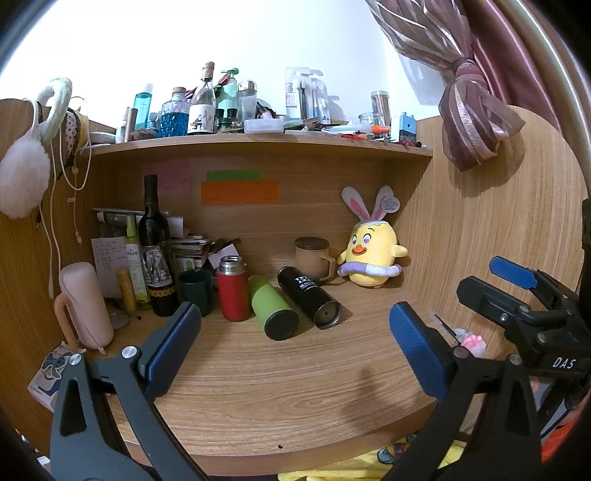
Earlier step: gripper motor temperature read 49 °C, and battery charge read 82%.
Q: Tell me: the wooden desk at pixel (280, 374) or the black cup at pixel (309, 297), which is nearer the camera?
A: the wooden desk
Q: How much greater is the camera distance to the point at (305, 185) than to the cluttered shelf at pixel (258, 142)? Roughly is fine.
A: 25cm
Q: How far off is the red flask at pixel (232, 286) from whoever took this picture? Roughly is fine.
A: 41cm
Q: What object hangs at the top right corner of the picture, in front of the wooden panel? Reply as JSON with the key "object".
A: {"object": "curtain"}
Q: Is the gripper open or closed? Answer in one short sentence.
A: The gripper is open.
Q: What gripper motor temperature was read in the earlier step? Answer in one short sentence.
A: The gripper motor temperature was 49 °C.
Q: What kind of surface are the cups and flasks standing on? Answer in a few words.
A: A light wooden desktop
